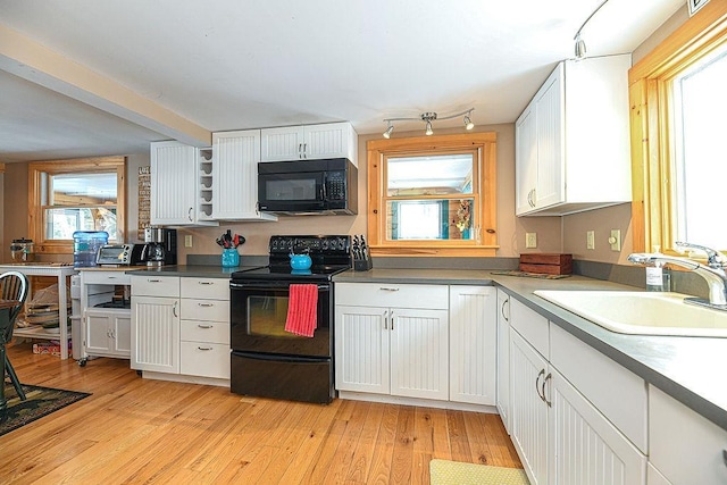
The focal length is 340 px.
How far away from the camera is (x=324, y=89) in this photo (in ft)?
7.08

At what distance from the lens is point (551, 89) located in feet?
6.30

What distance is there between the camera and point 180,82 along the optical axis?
2.07 metres

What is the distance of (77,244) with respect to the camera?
343 centimetres

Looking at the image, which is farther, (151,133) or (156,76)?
(151,133)

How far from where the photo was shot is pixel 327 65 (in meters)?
1.88

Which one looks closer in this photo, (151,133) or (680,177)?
(680,177)

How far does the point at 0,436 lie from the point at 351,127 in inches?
116

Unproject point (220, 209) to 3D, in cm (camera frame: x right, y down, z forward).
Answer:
(-125, -29, 294)

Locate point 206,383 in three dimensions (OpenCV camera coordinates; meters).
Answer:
(-1.22, 1.09, 2.62)

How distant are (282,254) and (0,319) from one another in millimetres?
1841

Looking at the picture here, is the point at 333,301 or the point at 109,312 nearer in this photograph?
the point at 333,301

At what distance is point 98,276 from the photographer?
3041mm

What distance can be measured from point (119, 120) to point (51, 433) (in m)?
2.20

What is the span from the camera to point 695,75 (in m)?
1.49

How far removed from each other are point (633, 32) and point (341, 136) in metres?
1.82

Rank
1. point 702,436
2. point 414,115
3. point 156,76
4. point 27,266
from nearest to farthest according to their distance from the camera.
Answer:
point 702,436 → point 156,76 → point 414,115 → point 27,266

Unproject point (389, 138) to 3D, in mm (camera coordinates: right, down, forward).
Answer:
(214, -874, 2818)

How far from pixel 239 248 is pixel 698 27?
3.27m

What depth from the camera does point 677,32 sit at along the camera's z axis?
4.68ft

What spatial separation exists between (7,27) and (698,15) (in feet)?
9.69

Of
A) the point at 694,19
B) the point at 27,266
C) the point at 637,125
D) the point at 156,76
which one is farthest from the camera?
the point at 27,266

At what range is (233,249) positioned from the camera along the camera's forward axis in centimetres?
315
